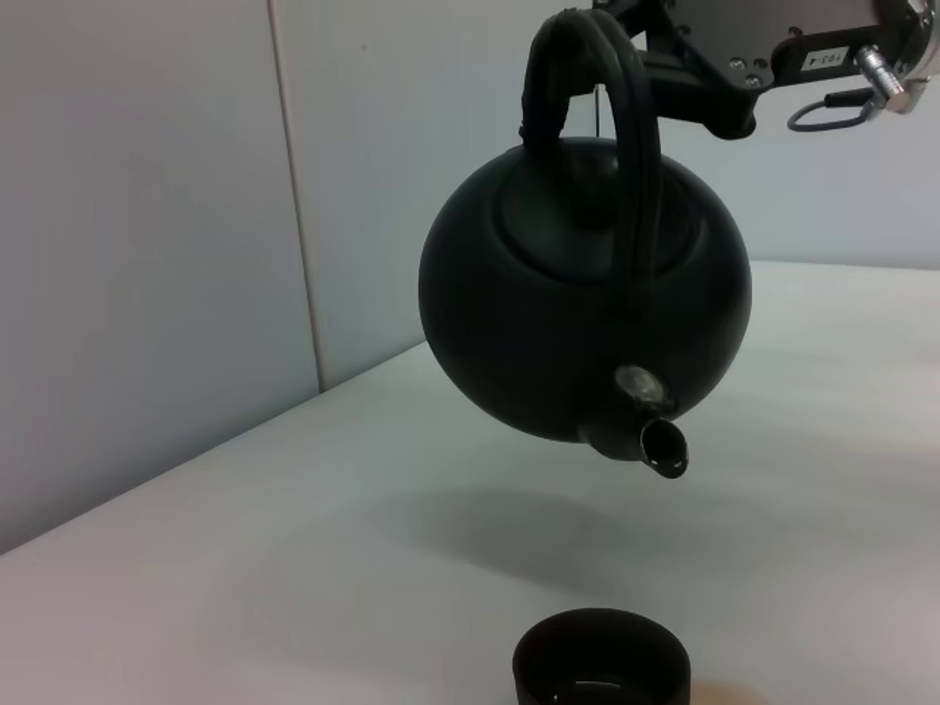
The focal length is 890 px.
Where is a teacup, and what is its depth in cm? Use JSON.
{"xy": [599, 664], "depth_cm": 28.5}
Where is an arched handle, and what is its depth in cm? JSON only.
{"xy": [636, 132], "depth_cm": 24.5}
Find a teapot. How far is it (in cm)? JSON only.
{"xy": [580, 316], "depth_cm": 27.7}
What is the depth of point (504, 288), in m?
0.286
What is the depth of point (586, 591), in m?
0.346
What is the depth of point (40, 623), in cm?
36.0
